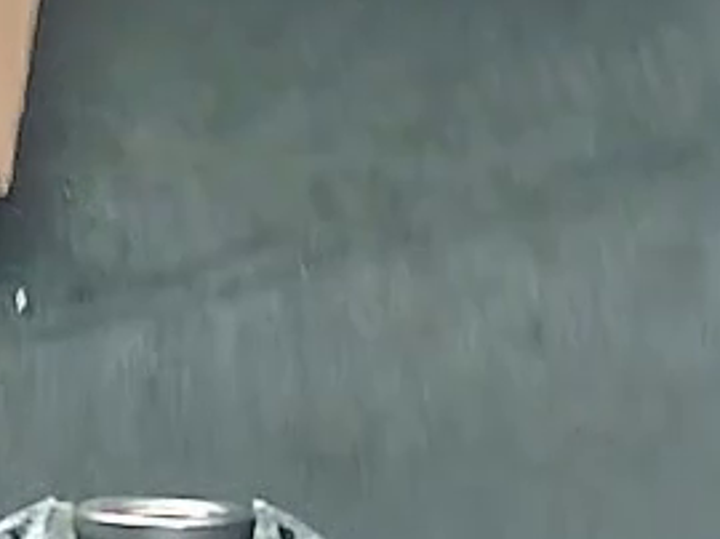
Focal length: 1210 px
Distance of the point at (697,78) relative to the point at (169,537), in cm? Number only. 20.3
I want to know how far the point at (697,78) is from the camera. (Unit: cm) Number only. 28.8
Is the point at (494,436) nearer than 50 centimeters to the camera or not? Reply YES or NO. YES.
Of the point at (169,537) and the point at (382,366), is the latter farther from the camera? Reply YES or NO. YES.
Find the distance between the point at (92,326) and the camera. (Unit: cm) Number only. 28.8
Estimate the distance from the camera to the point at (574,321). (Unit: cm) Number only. 26.6
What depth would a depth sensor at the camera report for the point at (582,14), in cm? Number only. 30.2
